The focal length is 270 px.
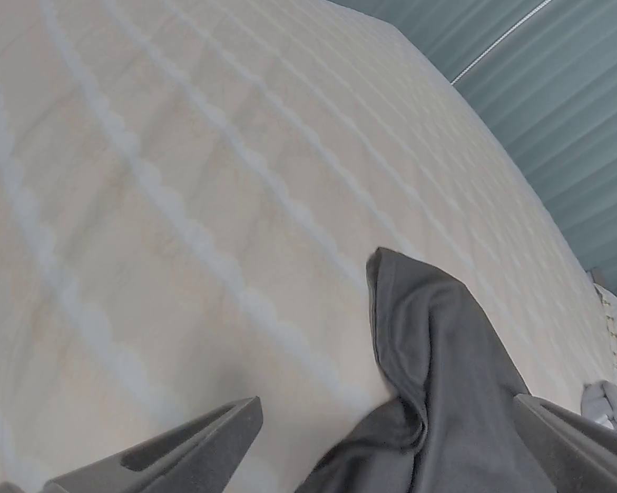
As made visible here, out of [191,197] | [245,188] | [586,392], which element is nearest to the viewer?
[191,197]

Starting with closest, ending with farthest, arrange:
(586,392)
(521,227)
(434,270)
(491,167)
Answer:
(434,270), (586,392), (521,227), (491,167)

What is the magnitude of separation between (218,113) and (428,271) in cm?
23.1

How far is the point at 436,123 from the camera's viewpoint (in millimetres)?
501

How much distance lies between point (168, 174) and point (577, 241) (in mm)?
1716

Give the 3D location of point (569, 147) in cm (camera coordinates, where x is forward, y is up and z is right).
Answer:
(85.9, 50.8, 116.4)

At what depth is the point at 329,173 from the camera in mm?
255

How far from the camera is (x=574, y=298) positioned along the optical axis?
20.78 inches

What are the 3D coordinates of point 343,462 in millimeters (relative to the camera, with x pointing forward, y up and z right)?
(128, -123, 13)

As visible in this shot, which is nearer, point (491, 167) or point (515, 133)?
point (491, 167)

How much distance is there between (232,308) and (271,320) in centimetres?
2.5

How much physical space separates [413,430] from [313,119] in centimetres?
30.3

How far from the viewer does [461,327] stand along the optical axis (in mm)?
215

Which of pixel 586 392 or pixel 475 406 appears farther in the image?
pixel 586 392

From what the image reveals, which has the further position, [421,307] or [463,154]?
[463,154]

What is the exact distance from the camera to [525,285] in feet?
1.196

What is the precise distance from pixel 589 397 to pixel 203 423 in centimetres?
64.3

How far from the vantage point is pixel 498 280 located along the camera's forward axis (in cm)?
32.2

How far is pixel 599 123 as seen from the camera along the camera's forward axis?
0.715 meters

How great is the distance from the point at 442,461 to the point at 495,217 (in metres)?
0.433

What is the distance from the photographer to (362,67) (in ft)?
1.475

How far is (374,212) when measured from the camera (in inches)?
10.17

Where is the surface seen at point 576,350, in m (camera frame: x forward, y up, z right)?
(0.377, -0.225, 0.568)
